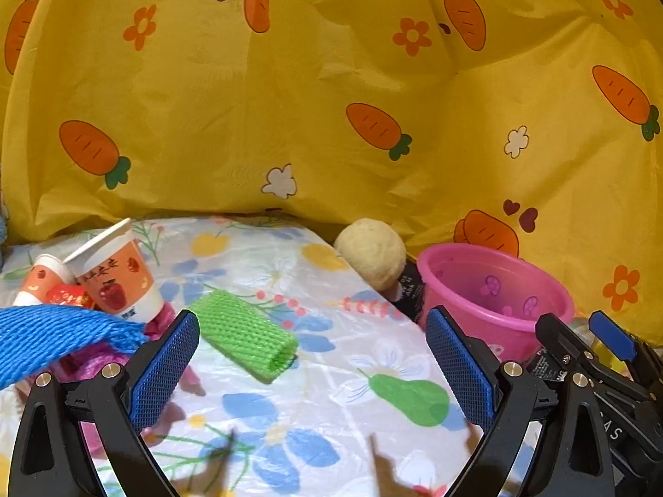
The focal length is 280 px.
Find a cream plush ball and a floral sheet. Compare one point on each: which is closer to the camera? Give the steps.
Cream plush ball: at (370, 245), depth ≈ 48.7 cm
Floral sheet: at (360, 436), depth ≈ 18.1 cm
Comparison: 18.1 < 48.7
Closer: floral sheet
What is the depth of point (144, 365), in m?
0.070
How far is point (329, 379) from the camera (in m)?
0.239
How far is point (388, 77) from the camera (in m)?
0.497
